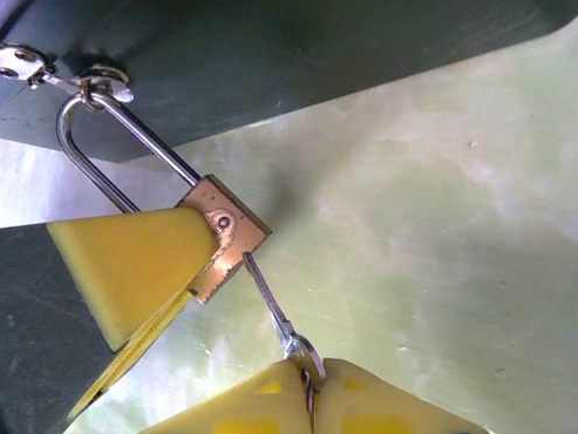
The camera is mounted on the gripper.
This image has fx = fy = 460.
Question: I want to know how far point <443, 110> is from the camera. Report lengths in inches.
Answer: ~4.6 inches

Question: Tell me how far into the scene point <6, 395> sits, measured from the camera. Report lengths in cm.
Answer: ~11.0 centimeters

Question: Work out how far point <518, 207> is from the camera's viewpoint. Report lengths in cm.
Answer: ~10.0 centimeters

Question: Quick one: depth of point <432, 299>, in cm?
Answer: ~11.3 centimeters

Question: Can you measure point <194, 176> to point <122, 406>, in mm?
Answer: ~141 millimeters

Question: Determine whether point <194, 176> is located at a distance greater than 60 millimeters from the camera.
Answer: Yes

